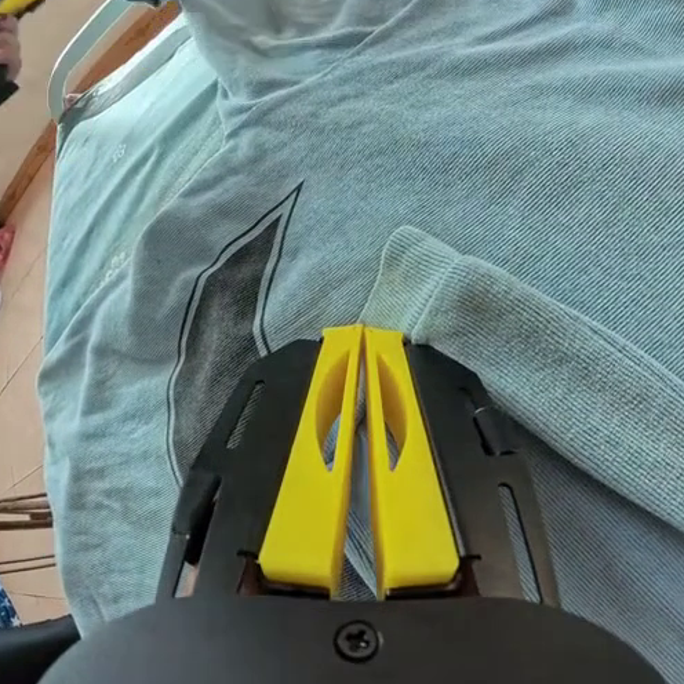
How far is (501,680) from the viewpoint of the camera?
0.04 metres

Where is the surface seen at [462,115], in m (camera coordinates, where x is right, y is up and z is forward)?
(0.061, 0.117, 0.173)

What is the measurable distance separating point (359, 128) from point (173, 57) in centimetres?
35.1

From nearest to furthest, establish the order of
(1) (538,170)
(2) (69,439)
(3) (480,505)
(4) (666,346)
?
1. (3) (480,505)
2. (4) (666,346)
3. (1) (538,170)
4. (2) (69,439)

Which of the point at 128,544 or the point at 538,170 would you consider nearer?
the point at 538,170

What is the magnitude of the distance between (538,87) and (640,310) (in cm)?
12.9

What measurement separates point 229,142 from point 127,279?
0.432 ft

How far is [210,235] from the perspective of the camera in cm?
23.4

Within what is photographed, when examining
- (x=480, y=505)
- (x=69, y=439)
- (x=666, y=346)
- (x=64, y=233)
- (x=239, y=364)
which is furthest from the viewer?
(x=64, y=233)

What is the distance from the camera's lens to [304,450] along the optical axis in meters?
0.08

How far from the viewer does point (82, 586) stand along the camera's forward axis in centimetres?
26.1

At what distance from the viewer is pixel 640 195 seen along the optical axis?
0.13 meters

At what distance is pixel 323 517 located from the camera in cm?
6.7

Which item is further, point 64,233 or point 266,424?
point 64,233

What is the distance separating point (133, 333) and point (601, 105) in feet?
1.10

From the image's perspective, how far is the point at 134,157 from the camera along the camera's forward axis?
0.33 metres

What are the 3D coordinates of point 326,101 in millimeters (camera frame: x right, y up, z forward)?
(-11, 144, 206)

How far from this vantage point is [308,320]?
185 mm

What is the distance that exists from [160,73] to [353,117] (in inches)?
13.29

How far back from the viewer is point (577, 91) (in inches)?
5.98

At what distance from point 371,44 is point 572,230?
16.8 centimetres

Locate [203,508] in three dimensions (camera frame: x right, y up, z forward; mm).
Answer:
(-28, -33, 71)

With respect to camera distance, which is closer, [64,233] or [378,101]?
[378,101]
